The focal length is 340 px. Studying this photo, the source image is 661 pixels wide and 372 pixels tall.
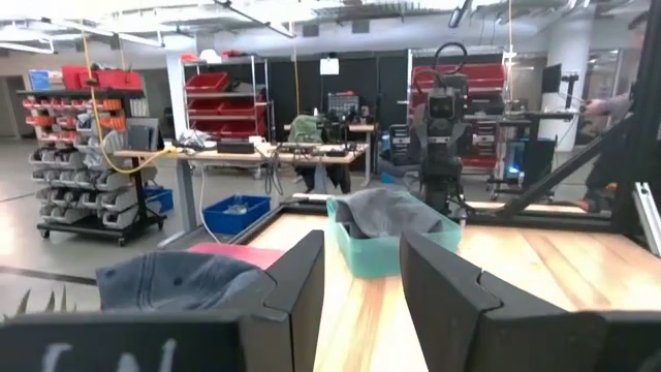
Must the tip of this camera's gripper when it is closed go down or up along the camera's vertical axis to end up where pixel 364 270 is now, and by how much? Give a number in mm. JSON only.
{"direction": "down", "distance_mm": 105}

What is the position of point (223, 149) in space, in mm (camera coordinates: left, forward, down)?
(785, 2388, -287)

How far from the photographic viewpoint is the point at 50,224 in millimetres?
2927

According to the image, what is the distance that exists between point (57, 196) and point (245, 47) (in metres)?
3.159

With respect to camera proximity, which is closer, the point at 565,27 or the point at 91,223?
the point at 91,223

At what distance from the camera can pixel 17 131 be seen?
5.205 meters

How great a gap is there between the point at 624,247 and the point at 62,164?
3471mm

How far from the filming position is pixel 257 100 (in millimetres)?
4753

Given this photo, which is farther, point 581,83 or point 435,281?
point 581,83

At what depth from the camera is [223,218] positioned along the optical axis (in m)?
2.929

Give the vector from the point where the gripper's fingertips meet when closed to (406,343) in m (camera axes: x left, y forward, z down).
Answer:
(-0.073, 0.270, 0.157)

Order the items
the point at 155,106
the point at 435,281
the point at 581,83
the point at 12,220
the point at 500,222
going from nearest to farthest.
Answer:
the point at 435,281 → the point at 500,222 → the point at 12,220 → the point at 581,83 → the point at 155,106

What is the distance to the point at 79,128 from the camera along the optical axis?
255.0cm

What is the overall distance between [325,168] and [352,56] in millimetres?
2397

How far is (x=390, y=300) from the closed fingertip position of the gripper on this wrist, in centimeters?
38.5

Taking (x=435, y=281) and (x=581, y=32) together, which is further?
(x=581, y=32)

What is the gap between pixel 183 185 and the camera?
9.498 feet

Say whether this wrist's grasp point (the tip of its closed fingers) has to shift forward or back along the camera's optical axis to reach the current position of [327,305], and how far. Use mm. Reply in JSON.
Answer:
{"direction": "forward", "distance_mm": 346}

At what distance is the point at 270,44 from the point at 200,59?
104.9 cm

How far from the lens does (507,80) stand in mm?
3710

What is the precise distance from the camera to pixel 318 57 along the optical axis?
4415 millimetres

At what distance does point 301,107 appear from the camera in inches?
181.40

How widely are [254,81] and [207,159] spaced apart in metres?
2.779

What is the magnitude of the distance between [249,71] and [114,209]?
283.1 centimetres

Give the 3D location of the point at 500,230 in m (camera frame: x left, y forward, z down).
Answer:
(-0.353, 0.704, 0.088)

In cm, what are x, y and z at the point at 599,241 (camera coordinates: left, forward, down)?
(-51.9, 64.4, 10.1)

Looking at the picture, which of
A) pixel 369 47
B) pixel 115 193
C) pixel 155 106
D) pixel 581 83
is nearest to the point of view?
pixel 115 193
